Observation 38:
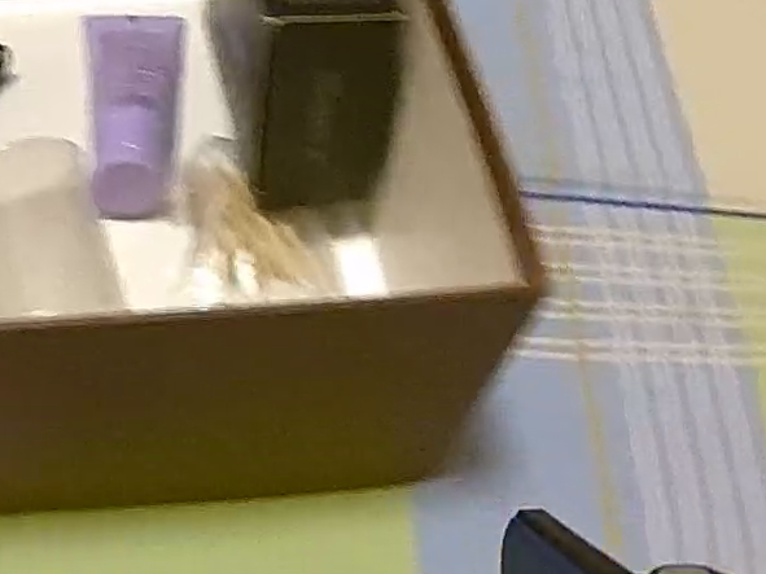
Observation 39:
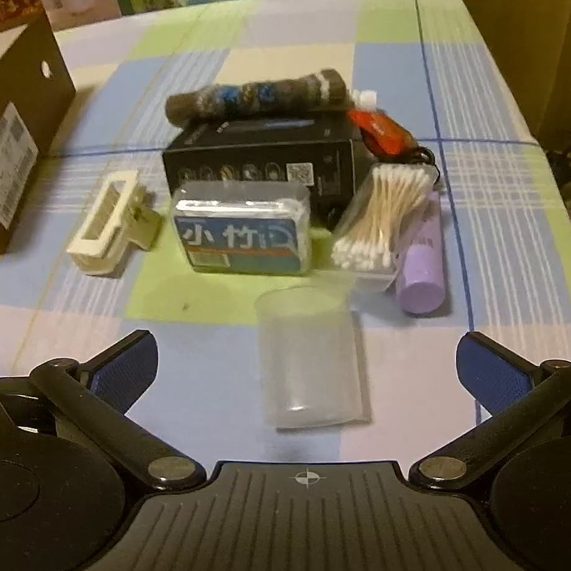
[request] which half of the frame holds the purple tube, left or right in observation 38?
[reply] left
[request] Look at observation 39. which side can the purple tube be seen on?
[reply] right
